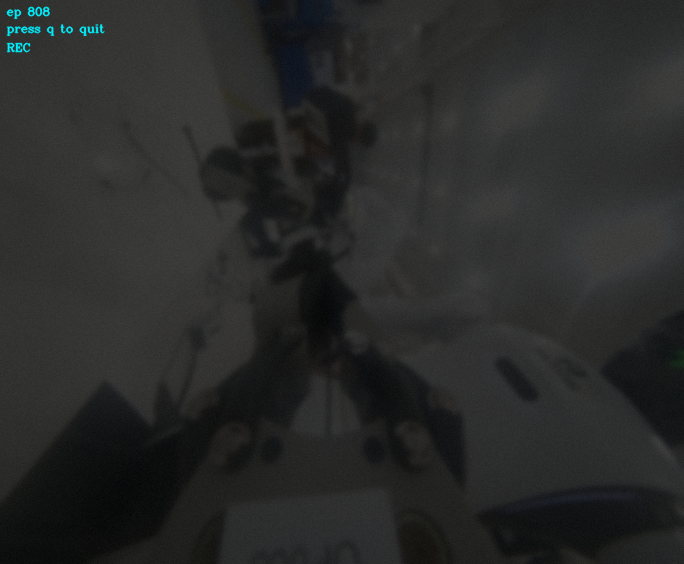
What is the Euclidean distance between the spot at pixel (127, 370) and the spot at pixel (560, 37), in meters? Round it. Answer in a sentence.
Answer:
The spot at pixel (127, 370) and the spot at pixel (560, 37) sit about 5.5 m from each other.
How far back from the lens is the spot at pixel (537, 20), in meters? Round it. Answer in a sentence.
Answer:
Relative to the camera, the spot at pixel (537, 20) sits at a depth of 3.3 m.
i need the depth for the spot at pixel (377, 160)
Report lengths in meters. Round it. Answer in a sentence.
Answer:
The distance from the camera to the spot at pixel (377, 160) comes out to 6.2 m.
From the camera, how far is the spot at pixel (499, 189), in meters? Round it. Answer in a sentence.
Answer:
Measured from the camera, the spot at pixel (499, 189) is 4.1 m away.
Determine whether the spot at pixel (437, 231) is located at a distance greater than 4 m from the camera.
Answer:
yes
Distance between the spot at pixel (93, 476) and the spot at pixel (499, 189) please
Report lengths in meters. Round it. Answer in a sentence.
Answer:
Measured in 3D, the distance from the spot at pixel (93, 476) to the spot at pixel (499, 189) is 5.3 m.
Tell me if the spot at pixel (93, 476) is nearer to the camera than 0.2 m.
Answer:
no
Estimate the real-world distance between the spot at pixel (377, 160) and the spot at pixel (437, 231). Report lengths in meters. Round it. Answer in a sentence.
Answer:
The 3D distance between the spot at pixel (377, 160) and the spot at pixel (437, 231) comes to 2.5 m.
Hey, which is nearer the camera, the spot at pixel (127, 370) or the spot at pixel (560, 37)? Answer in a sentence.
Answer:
When the spot at pixel (127, 370) and the spot at pixel (560, 37) are compared by distance to the camera, the closer is the spot at pixel (127, 370).
